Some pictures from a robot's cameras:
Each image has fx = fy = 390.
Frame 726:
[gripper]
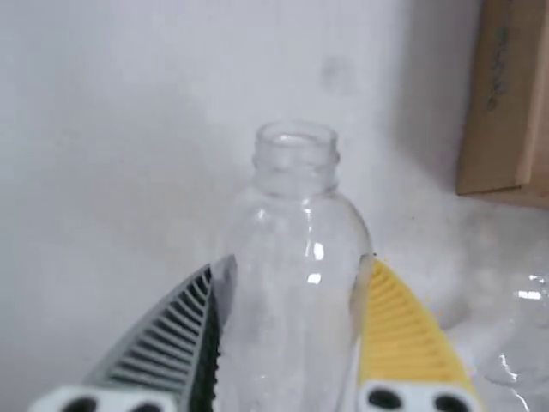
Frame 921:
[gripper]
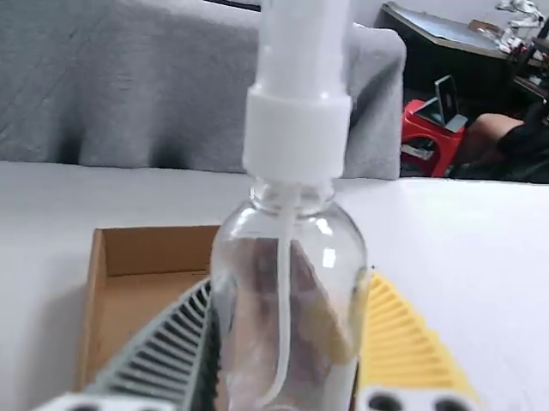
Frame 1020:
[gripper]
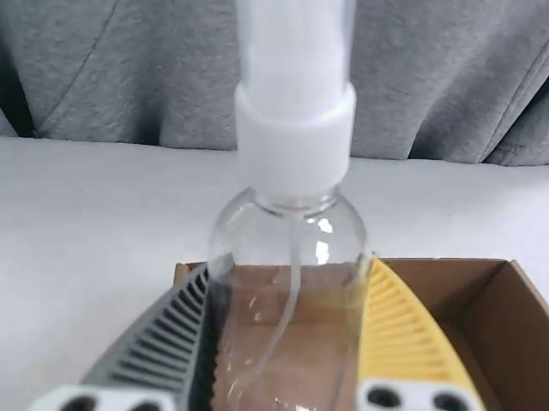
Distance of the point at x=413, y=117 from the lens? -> 35.0 centimeters
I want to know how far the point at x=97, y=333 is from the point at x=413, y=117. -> 30.2 centimeters
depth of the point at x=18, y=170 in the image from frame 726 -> 18.3 centimeters
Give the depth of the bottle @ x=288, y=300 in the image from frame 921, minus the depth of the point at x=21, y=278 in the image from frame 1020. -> -14.3 centimeters
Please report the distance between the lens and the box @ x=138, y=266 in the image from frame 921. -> 31.0 centimeters
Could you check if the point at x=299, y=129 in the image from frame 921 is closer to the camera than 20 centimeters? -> yes
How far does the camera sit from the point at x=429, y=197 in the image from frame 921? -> 50.4 centimeters
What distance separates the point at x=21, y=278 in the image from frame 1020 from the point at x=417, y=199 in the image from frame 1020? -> 30.5 centimeters
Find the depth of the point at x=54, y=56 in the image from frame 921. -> 37.2 centimeters
